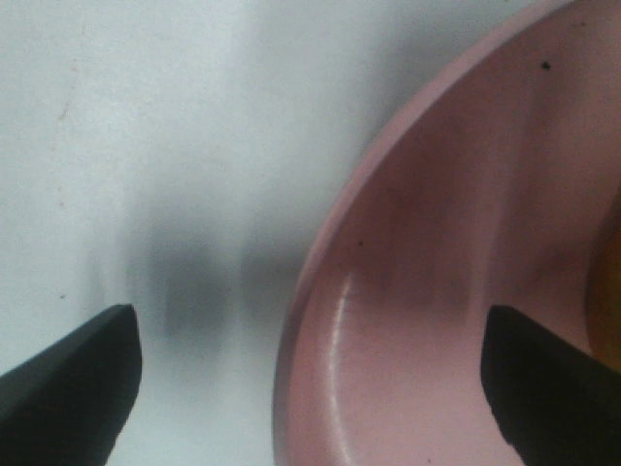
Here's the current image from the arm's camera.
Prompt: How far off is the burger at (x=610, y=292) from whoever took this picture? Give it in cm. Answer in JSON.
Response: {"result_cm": 12.4}

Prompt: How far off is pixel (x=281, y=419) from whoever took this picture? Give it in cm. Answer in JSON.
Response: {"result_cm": 13.8}

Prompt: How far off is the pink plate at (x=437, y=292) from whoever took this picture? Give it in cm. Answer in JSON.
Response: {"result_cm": 13.4}

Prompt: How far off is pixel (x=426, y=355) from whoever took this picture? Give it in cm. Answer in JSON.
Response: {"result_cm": 13.8}

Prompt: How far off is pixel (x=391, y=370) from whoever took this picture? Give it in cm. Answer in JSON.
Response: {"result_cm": 13.8}

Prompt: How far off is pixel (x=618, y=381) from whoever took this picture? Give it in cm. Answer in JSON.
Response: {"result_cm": 8.6}

